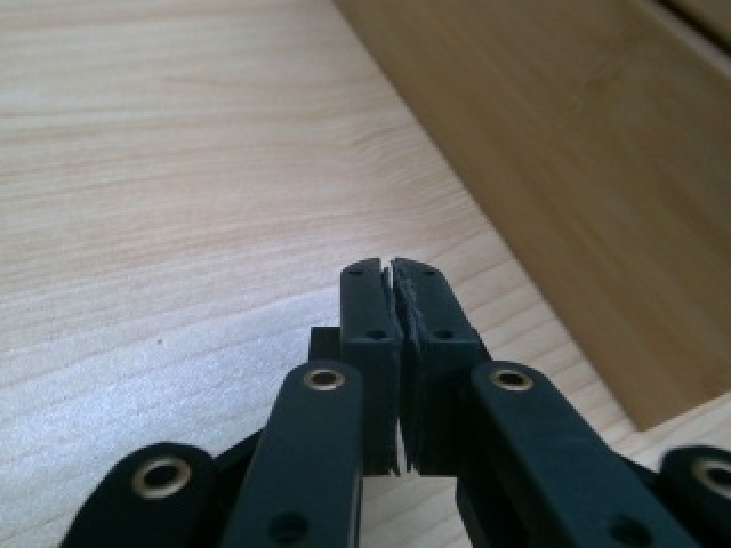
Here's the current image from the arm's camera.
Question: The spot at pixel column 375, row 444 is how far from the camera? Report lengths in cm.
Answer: 8 cm

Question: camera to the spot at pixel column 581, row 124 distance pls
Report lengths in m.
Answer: 0.13 m

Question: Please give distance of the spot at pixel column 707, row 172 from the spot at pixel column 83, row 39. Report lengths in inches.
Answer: 8 in

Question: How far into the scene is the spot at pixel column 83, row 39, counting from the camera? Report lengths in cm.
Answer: 17 cm

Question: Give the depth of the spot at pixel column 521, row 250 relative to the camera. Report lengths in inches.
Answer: 6 in

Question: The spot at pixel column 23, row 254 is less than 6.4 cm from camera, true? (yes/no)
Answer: no

